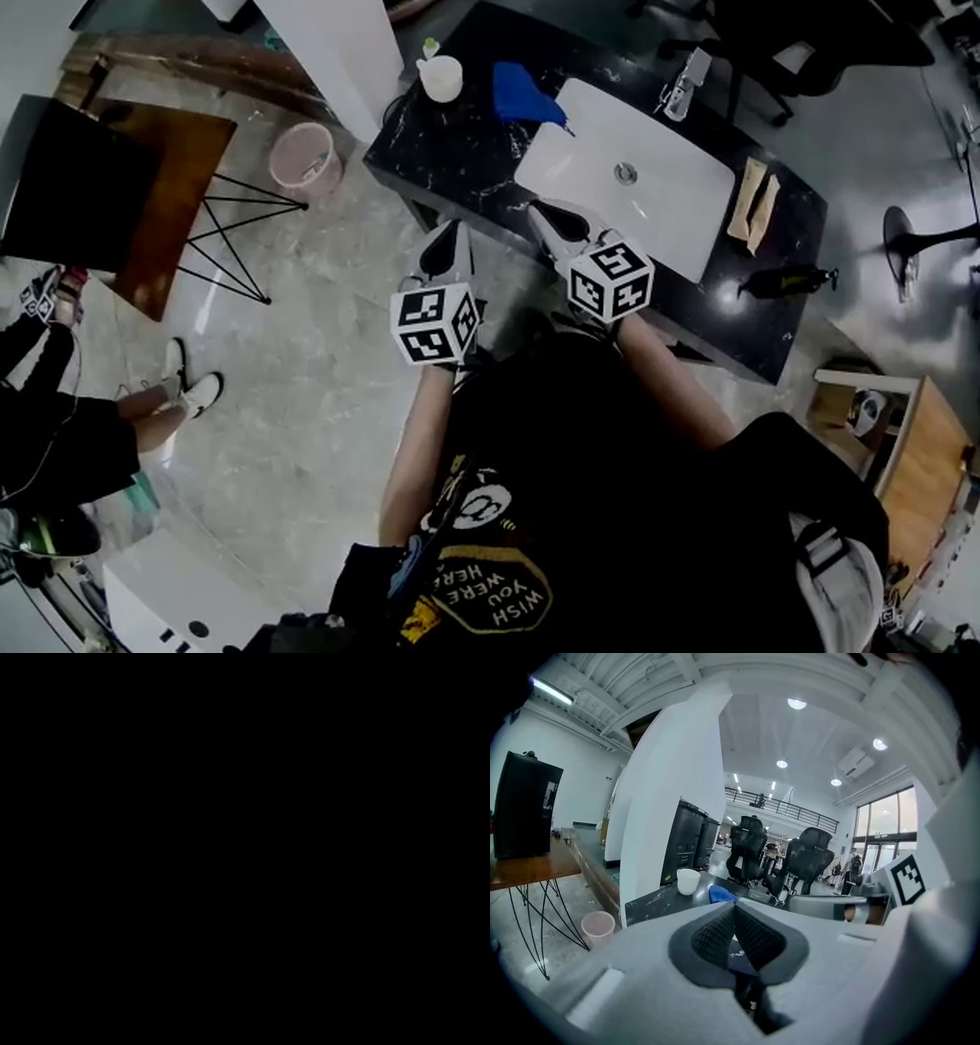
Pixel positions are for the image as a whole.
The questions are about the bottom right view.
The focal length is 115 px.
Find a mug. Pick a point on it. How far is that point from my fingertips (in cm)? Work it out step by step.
Where the fingertips would meet: at (742, 900), depth ~ 11.0 cm
Mug: at (688, 881), depth ~ 38.3 cm
Ahead = object depth - fingertip depth = 38.3 - 11.0 = 27.3 cm
Right of the fingertips ~ -17.0 cm
Down from the fingertips ~ 6.5 cm
Total distance = sqrt(ahead**2 + right**2 + down**2) = sqrt(27.3**2 + (-17.0)**2 + 6.5**2) = 32.8 cm
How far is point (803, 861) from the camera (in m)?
1.001
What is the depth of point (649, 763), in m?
0.573
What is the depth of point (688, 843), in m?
1.303
